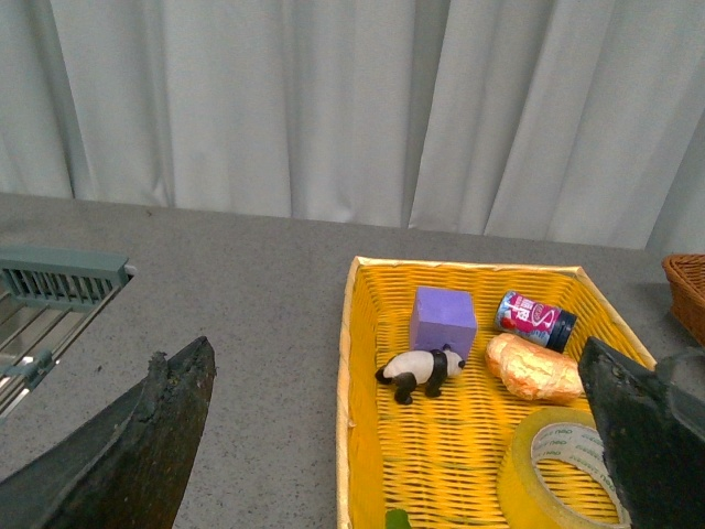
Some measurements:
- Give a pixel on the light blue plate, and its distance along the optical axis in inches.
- This image doesn't seem to have a light blue plate in it.
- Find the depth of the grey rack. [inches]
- 25.0 inches
